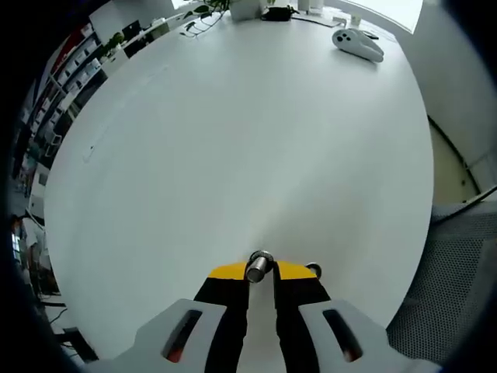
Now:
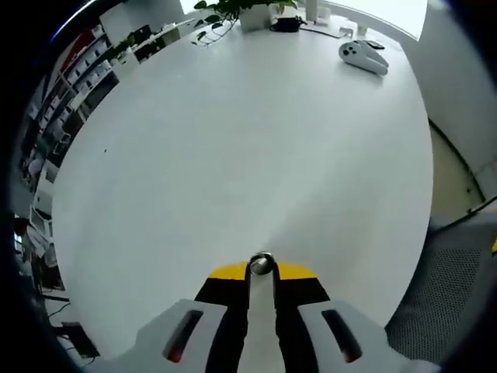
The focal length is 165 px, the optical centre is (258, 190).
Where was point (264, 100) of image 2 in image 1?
[255, 87]
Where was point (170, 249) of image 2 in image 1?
[158, 247]
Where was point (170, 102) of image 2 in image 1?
[158, 94]
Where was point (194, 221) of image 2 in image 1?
[181, 216]
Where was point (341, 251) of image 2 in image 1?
[341, 245]
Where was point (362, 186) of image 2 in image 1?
[361, 175]
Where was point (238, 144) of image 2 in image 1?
[227, 132]
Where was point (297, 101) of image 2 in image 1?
[289, 87]
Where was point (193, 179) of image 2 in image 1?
[180, 171]
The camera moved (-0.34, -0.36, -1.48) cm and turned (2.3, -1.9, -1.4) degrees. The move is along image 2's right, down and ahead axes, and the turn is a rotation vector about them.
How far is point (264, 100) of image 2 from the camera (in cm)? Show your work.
In image 1: (255, 87)
Lens distortion: too large to triangulate
Estimated depth ~ 23.1 cm
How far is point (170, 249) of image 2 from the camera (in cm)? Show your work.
In image 1: (158, 247)
Lens distortion: too large to triangulate
Estimated depth ~ 16.3 cm
